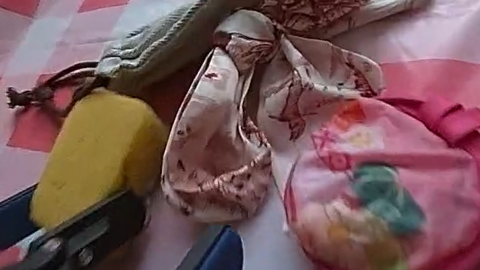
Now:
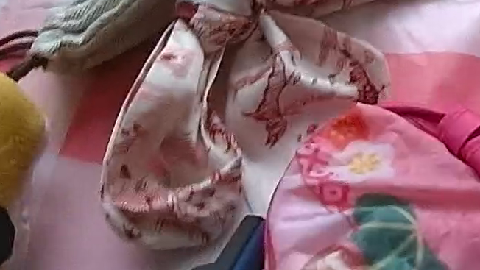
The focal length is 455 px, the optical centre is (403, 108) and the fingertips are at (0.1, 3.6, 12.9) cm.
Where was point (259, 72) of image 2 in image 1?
[282, 84]
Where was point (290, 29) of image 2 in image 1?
[305, 48]
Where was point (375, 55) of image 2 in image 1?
[373, 66]
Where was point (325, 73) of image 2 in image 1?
[334, 82]
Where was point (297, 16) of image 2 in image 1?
[310, 38]
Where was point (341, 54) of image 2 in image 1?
[346, 66]
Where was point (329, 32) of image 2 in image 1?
[336, 49]
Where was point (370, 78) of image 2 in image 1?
[370, 84]
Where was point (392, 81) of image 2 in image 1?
[387, 85]
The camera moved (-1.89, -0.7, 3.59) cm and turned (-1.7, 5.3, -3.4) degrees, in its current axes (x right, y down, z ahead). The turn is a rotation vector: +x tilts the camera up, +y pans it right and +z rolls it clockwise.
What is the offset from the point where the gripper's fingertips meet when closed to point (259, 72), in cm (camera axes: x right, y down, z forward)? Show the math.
Match in image 1: (282, 84)
Lens distortion: too large to triangulate
Depth by eye ≈ 13.7 cm
Right of the camera ≈ -4.5 cm
Down from the camera ≈ -1.1 cm
Offset = (right, down, depth) - fingertips = (-4.5, -1.1, 13.7) - (0.1, 3.6, 12.9) = (-4.6, -4.7, 0.8) cm
Between the fingers? no
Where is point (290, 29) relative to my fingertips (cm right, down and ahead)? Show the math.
Match in image 1: (305, 48)
Lens distortion: small
Without the rotation = (305, 48) rotated by (1.7, -5.3, 3.4) degrees = (264, 25)
Disparity in x = 264 - 290 = -26 px
Pixels from centre = 264 - 403 = -139 px
Depth = (focal length · move right - pixels from centre · move ahead) / disparity = (455 · (-1.89) - (-139) · 3.59) / (-26) = (-859.95 - (-499.01)) / (-26) = -360.94 / (-26) = 13.9 cm
Right of the camera ≈ -3.6 cm
Down from the camera ≈ -2.5 cm
Offset = (right, down, depth) - fingertips = (-3.6, -2.5, 13.9) - (0.1, 3.6, 12.9) = (-3.7, -6.1, 1.0) cm
Between the fingers? no
